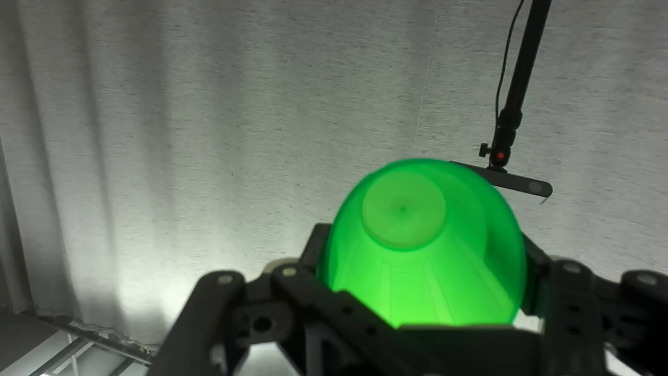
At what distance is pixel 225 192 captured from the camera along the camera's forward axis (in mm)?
1101

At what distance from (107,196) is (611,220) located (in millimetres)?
1418

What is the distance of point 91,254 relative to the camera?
132.0 centimetres

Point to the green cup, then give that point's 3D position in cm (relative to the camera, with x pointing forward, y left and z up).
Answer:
(432,282), at (15.5, -4.0, -3.8)

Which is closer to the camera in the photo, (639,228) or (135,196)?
(639,228)

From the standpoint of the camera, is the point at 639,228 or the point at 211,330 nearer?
the point at 211,330

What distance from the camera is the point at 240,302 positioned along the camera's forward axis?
10.2 centimetres

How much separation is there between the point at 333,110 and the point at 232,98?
282 millimetres

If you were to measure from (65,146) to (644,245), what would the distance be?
1646 millimetres

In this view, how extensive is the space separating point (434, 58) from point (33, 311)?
67.70 inches

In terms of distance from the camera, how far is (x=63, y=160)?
4.095 ft

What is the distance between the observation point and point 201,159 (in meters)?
1.094

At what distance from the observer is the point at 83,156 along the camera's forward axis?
121.9 centimetres

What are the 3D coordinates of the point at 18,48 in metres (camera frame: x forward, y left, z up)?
(1.157, 0.956, 0.424)

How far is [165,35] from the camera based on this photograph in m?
1.020

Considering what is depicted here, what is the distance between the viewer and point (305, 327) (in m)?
0.105

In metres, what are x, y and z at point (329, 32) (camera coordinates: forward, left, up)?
(0.915, 0.015, 0.373)
